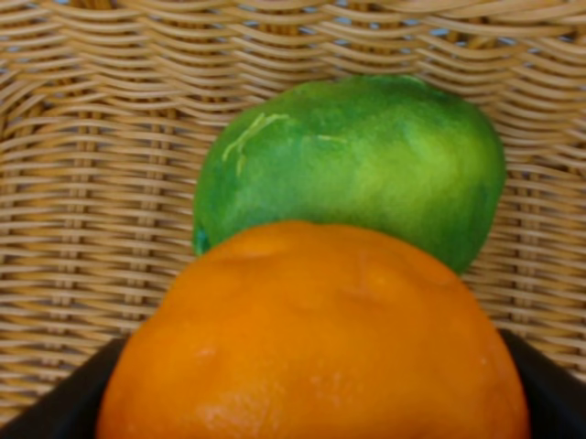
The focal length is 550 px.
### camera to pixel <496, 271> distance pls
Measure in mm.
190 mm

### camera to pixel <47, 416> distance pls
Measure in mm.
91 mm

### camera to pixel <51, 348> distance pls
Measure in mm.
193 mm

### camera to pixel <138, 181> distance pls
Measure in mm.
194 mm

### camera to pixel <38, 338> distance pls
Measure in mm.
192 mm

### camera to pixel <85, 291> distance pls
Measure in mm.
193 mm

